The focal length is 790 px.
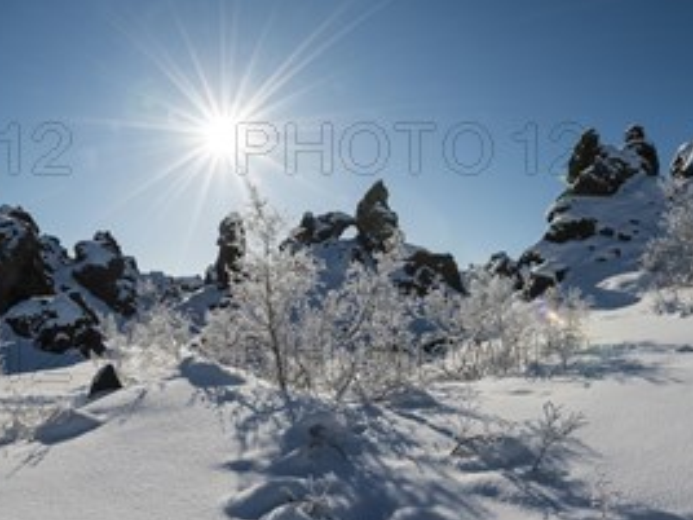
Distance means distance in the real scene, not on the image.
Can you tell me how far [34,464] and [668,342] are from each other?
10.00 meters

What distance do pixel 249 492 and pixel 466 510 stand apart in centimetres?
177

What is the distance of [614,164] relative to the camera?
64.4 m

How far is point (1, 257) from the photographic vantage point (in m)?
47.5

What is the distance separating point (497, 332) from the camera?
17266mm

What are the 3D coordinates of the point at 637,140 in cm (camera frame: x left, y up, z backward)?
(-2631, 1080, -6848)

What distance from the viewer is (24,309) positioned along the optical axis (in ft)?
148

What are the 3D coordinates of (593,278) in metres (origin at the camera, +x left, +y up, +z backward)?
(-17.42, -1.31, -54.04)

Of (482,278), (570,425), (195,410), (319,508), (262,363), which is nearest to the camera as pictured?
(319,508)

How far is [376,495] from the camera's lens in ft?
22.6

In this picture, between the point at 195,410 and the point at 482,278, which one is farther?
the point at 482,278

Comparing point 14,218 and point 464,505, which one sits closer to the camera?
point 464,505

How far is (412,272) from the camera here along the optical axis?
174 ft

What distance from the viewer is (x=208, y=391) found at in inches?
395

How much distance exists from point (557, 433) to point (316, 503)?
2.58m

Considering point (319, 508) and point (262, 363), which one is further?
point (262, 363)

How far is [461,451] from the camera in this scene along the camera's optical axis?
773 centimetres

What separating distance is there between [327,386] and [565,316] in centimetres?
791

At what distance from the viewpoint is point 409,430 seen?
29.1 ft

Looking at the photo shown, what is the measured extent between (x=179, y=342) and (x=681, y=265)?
64.3 ft

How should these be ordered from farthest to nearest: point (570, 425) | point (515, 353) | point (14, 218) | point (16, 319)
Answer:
point (14, 218), point (16, 319), point (515, 353), point (570, 425)

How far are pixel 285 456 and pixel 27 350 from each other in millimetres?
38176

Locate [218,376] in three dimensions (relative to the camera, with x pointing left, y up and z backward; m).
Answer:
(1.58, -1.49, -10.68)
